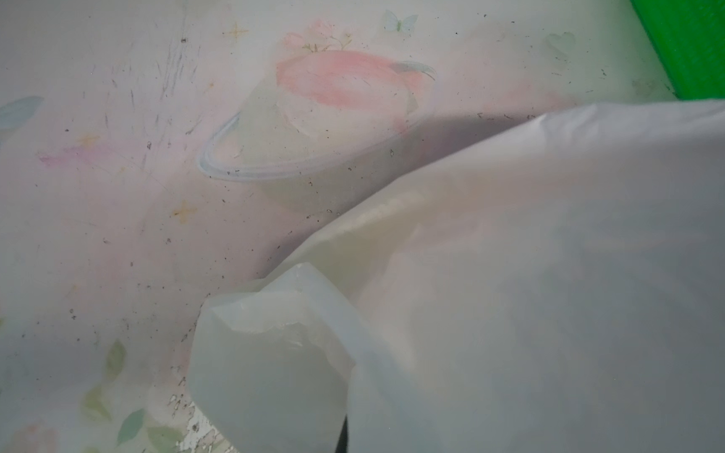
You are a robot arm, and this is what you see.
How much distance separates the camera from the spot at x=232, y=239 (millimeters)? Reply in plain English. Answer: The depth of the spot at x=232, y=239 is 268 mm.
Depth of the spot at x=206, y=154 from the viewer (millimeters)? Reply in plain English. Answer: The distance between the lens and the spot at x=206, y=154 is 297 mm.
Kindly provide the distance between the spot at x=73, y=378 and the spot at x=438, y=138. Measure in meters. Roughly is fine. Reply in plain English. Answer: Measured in 3D, the distance from the spot at x=73, y=378 to the spot at x=438, y=138 is 0.39 m.
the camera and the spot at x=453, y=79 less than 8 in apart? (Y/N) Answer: N
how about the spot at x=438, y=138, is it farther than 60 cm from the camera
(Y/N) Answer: N
